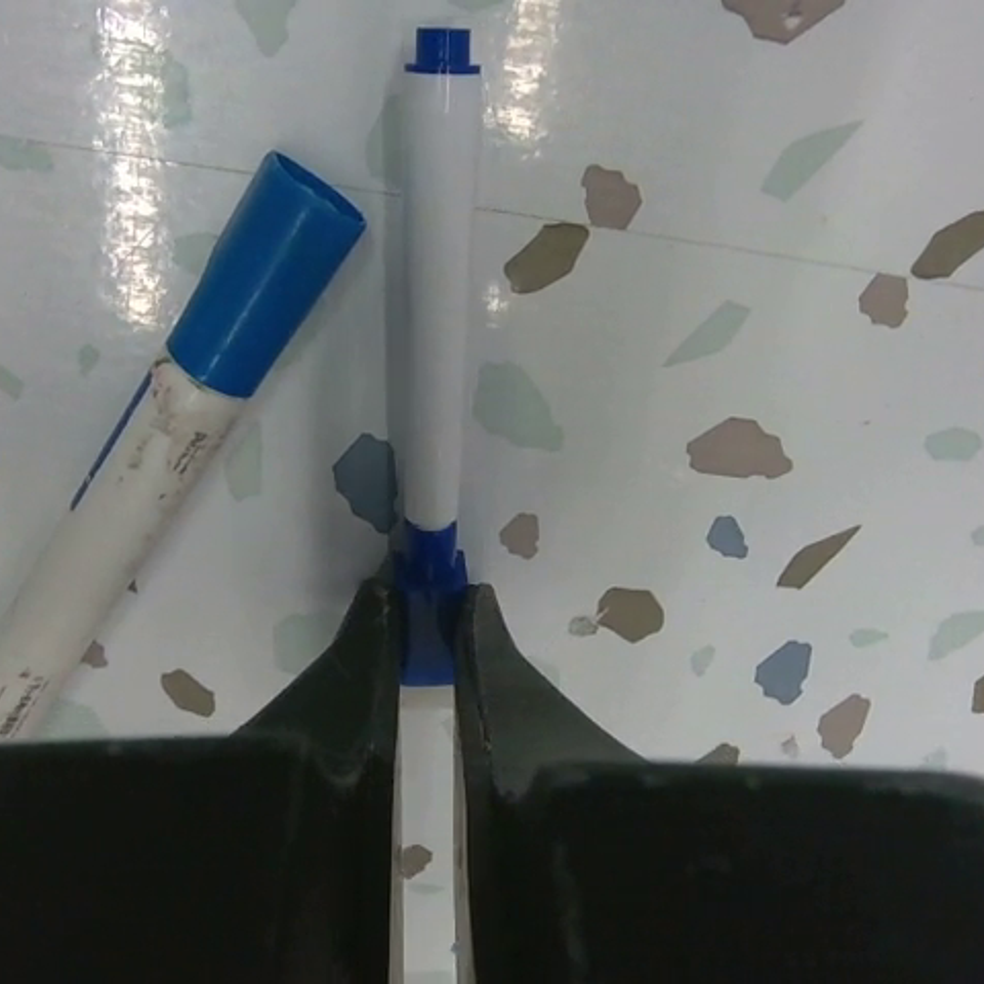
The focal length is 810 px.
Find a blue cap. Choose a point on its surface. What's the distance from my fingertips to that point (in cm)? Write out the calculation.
Where the fingertips would meet: at (429, 601), depth ≈ 14.9 cm
Blue cap: at (290, 234), depth ≈ 10.7 cm
Ahead = object depth - fingertip depth = 10.7 - 14.9 = -4.2 cm
Right of the fingertips ≈ -1.8 cm
Down from the fingertips ≈ -5.4 cm
Straight-line distance = √(ahead² + right² + down²) = √((-4.2)² + (-1.8)² + (-5.4)²) = 7.1 cm
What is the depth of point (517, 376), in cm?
13.4
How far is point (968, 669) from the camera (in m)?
0.181
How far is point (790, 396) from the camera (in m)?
0.140
